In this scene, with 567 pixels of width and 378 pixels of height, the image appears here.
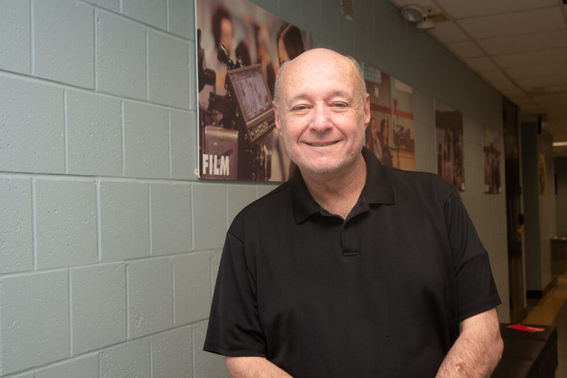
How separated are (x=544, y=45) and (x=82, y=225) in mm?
4602

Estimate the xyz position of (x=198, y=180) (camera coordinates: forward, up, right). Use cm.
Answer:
(201, 3, -32)

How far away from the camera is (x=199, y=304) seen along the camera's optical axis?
6.60ft

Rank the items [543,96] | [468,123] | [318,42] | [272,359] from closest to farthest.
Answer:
[272,359] < [318,42] < [468,123] < [543,96]

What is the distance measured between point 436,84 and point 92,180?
12.4 ft

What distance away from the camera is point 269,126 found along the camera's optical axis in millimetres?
2391

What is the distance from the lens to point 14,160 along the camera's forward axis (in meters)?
1.37

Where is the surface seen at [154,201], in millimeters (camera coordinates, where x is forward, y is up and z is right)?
(1813, -43, -438)

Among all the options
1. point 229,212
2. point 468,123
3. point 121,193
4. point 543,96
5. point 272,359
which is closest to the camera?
point 272,359

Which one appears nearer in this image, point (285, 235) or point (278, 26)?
point (285, 235)

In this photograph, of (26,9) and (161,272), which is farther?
(161,272)

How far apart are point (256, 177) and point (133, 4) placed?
0.87 meters

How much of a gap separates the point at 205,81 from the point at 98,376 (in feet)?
3.58

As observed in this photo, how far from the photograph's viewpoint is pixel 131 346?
1708 mm

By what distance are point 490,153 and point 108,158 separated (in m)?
5.58

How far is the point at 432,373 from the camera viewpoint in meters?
1.18

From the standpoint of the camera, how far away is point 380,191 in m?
1.27

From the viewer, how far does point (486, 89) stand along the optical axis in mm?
6313

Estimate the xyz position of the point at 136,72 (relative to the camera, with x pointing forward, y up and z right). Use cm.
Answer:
(175, 38, -48)

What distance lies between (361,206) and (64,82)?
91 cm

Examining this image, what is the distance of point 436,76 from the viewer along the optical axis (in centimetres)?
474

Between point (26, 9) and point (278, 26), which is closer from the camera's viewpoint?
point (26, 9)

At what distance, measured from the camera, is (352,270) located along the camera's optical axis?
119cm
